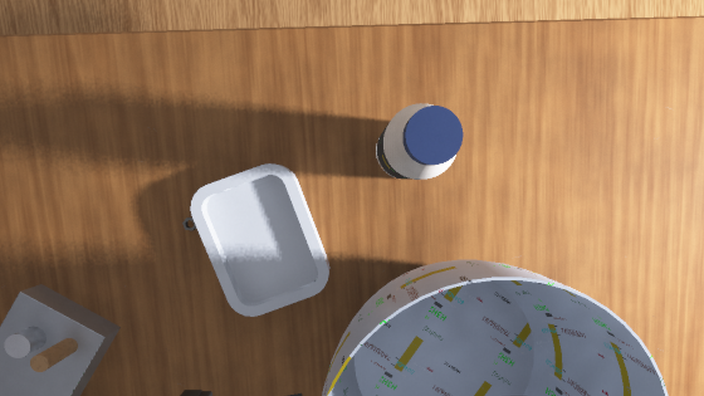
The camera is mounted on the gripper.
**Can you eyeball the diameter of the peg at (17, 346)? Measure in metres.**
0.018

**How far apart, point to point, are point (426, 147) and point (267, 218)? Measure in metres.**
0.170

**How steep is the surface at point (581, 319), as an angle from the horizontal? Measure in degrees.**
83

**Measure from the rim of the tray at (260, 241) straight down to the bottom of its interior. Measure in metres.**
0.012

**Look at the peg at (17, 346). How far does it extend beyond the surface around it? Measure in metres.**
0.017

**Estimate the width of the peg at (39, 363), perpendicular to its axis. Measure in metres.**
0.012

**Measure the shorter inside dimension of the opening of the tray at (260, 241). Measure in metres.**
0.065

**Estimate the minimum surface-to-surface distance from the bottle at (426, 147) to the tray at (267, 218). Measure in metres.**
0.065

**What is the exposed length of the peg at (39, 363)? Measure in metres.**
0.034

